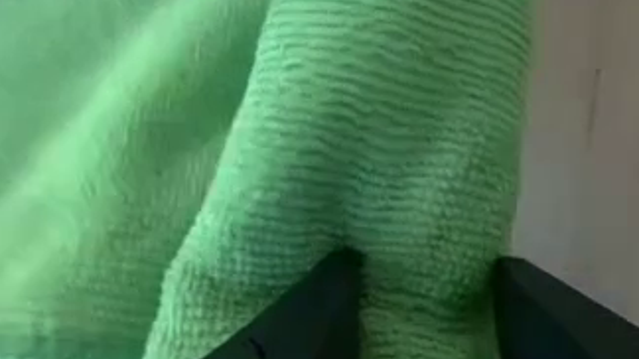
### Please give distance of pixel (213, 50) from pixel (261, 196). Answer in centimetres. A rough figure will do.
about 5 cm

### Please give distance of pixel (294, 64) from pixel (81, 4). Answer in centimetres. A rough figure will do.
about 8 cm

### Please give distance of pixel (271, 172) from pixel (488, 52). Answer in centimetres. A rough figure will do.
about 4 cm

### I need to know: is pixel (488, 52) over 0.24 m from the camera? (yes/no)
no

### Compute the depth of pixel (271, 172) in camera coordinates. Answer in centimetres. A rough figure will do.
about 10 cm

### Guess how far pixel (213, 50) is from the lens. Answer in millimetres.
about 138 mm

